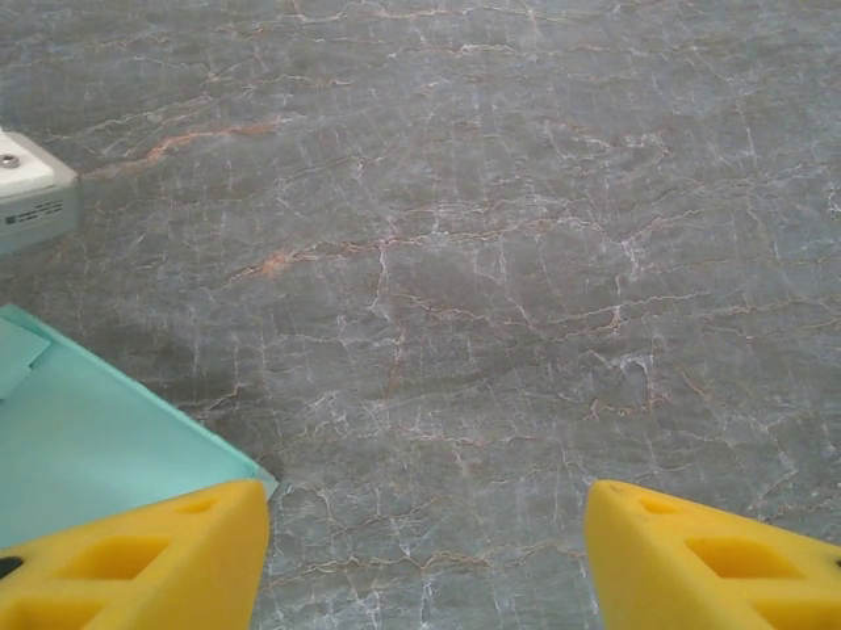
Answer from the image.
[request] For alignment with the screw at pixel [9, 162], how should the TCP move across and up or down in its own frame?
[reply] Left by 15.0cm; up by 4.0cm.
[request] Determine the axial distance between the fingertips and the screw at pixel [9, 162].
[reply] 12.0cm.
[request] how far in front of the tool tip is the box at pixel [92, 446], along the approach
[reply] 12.6cm.
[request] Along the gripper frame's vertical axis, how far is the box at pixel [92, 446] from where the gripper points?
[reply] Down by 9.7cm.
